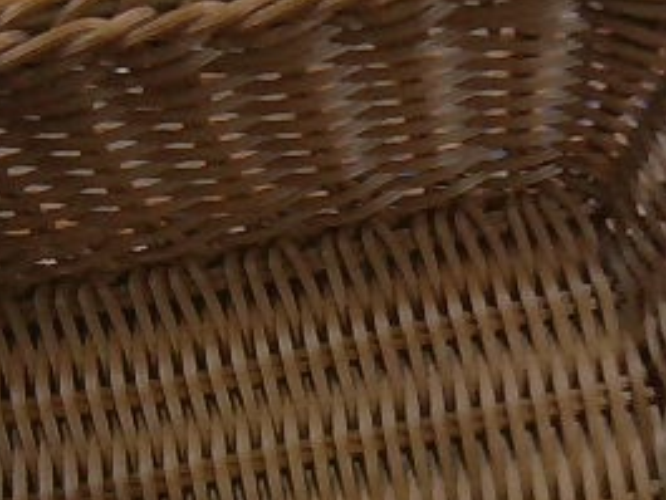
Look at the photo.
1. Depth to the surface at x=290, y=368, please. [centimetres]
25.3
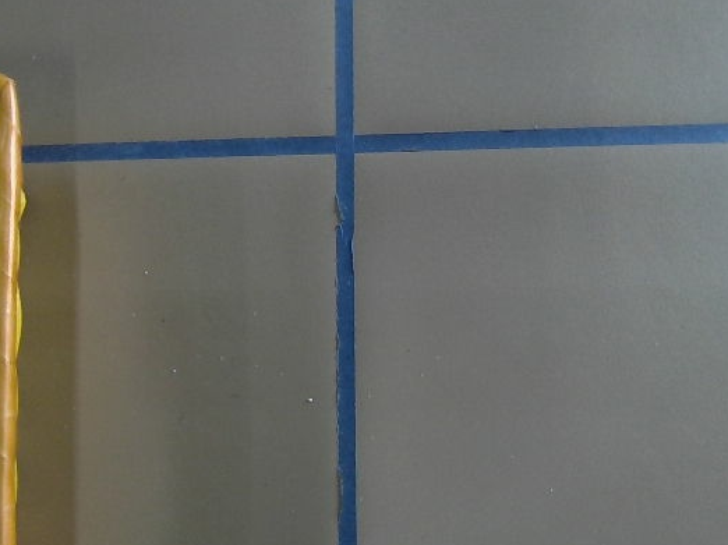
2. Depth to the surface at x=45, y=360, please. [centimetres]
36.3
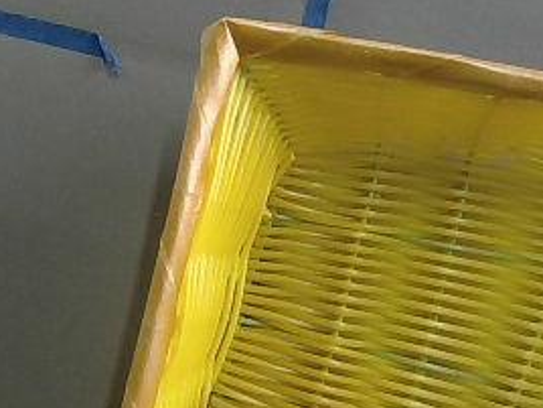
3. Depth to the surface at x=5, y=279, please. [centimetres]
39.9
